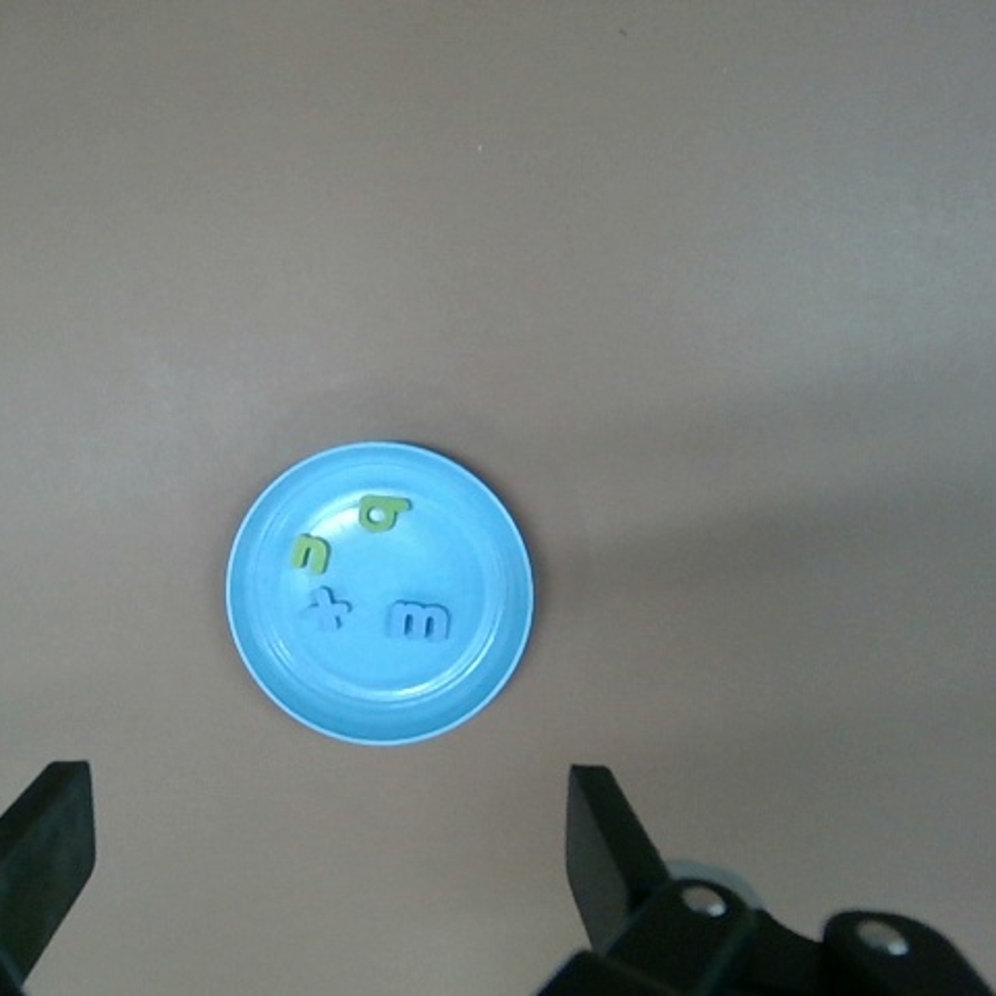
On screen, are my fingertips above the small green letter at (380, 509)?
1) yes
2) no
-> 2)
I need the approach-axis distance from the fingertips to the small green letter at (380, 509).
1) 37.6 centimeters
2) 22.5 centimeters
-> 1)
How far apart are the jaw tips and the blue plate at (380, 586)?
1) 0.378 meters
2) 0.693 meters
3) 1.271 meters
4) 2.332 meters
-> 1)
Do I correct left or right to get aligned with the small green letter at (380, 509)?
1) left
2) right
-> 2)
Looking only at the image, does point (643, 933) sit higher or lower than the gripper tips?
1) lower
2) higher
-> 1)
